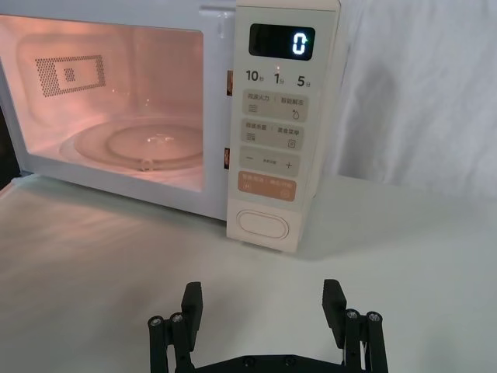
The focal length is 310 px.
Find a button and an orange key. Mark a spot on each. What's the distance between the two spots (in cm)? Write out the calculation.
Button: pixel (264, 225), depth ≈ 32.3 cm
Orange key: pixel (268, 186), depth ≈ 30.1 cm
Offset in the image plane ≈ 4.1 cm
Depth offset = 32.3 - 30.1 = 2.2 cm
Distance = √(offset in the image plane² + depth offset²) = √(4.1² + 2.2²) = 4.7 cm
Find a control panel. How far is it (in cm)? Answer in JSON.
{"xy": [279, 117], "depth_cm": 26.8}
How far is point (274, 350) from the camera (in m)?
0.245
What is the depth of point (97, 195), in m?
0.427
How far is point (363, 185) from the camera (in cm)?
51.8
